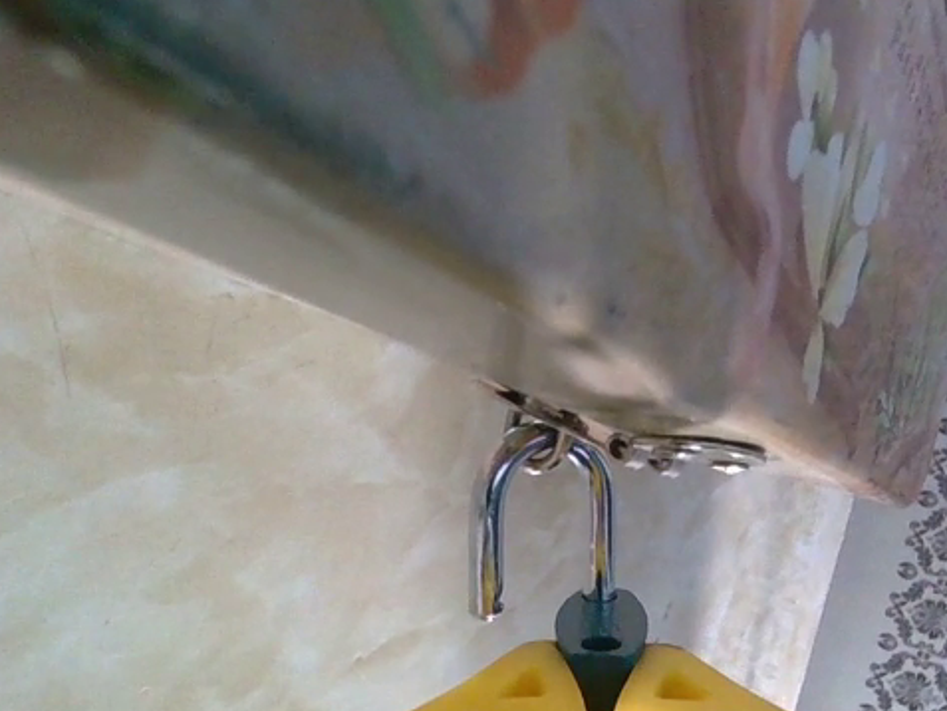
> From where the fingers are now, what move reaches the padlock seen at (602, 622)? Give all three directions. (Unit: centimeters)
0.0 centimeters to the right / 0.8 centimeters up / 0.3 centimeters forward
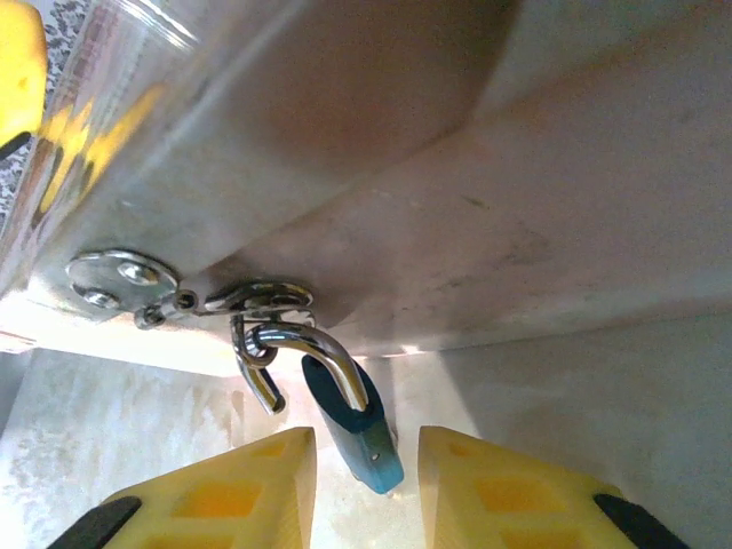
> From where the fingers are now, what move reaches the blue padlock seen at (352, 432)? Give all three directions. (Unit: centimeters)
0.3 centimeters to the left / 0.3 centimeters up / 0.2 centimeters forward
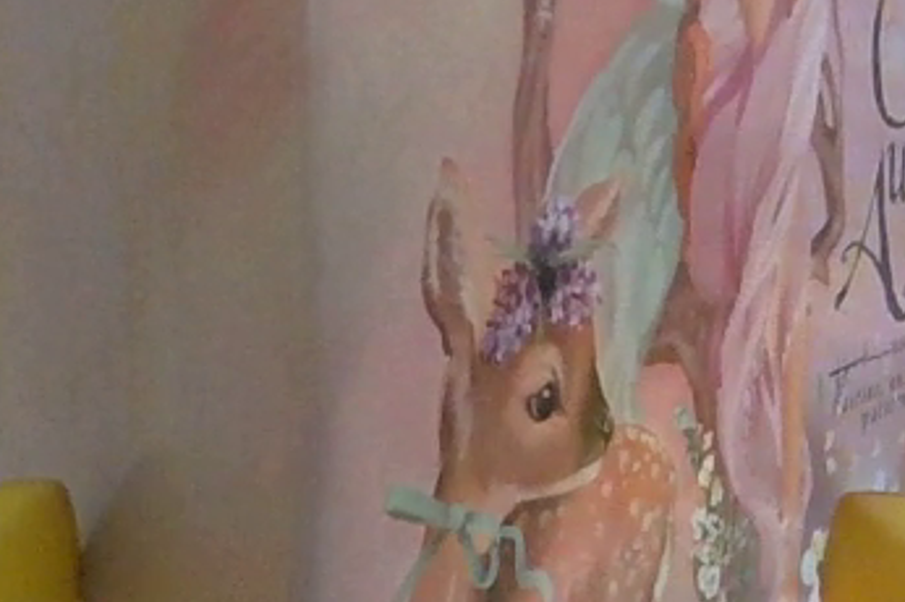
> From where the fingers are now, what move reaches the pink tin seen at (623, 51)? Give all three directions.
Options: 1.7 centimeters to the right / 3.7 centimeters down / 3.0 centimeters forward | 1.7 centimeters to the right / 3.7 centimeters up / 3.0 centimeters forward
1.7 centimeters to the right / 3.7 centimeters up / 3.0 centimeters forward
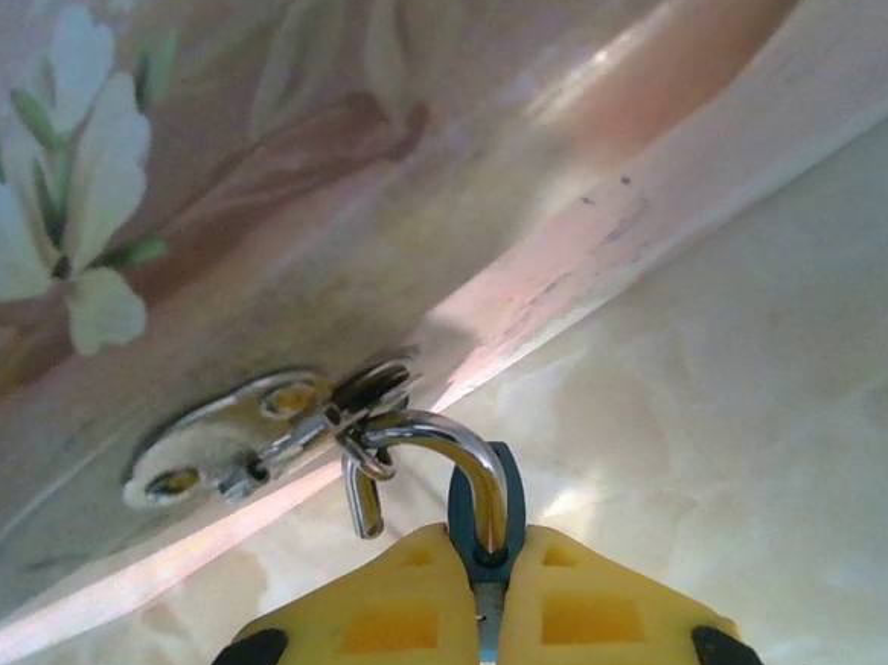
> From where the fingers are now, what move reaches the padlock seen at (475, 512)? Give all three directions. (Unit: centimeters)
0.0 centimeters to the left / 1.3 centimeters up / 0.3 centimeters back
